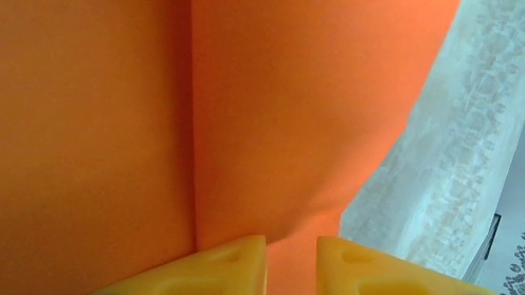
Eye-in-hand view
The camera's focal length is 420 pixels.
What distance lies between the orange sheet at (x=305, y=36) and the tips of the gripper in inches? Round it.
approx. 2 in

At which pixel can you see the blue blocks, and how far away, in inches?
I can't find the blue blocks in this picture.

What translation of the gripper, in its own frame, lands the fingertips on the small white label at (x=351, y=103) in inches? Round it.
There isn't a small white label in this view.

